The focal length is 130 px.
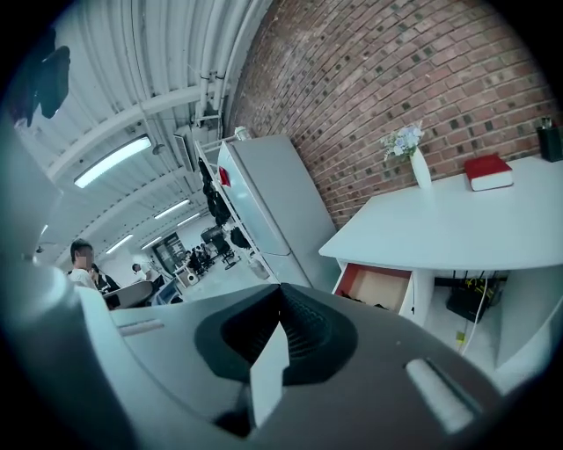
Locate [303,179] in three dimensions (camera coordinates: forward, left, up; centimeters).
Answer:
(103.2, -19.2, 31.5)

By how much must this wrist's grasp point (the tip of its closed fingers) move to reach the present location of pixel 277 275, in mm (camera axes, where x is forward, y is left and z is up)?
(1183, 20, -532)

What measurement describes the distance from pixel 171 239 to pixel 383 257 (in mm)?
6098

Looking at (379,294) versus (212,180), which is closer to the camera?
(379,294)

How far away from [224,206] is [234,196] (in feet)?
0.98

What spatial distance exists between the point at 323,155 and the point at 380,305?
1.01m

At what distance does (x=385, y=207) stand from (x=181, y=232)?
19.762 feet

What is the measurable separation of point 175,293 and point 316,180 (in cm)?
277.6

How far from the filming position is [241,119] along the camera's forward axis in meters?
1.52

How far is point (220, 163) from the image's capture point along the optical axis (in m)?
0.94

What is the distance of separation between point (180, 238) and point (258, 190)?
5.38m

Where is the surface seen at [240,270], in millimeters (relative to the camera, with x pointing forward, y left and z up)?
(3237, 1034, -1350)

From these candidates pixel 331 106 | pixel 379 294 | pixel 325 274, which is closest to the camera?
pixel 379 294

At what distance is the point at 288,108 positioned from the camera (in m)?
0.93

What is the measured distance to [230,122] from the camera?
1.79 metres

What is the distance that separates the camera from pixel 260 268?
1.81 metres

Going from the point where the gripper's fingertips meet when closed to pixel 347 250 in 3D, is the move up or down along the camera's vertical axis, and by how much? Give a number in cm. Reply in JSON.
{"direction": "down", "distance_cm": 6.7}

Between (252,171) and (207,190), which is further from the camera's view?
(207,190)

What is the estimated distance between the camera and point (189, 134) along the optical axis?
5.547 feet

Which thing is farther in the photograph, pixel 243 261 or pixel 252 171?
pixel 243 261

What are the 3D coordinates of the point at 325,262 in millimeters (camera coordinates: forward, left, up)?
(1012, -372, -356)

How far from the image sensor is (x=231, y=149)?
764mm

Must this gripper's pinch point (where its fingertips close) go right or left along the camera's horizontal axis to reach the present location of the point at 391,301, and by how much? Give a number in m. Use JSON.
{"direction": "right", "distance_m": 0.433}

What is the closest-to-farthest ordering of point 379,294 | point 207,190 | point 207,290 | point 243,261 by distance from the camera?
point 379,294 → point 207,190 → point 207,290 → point 243,261

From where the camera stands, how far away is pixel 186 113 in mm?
1492

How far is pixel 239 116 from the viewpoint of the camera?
4.978ft

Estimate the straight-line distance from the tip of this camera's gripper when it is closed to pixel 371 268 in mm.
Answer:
614
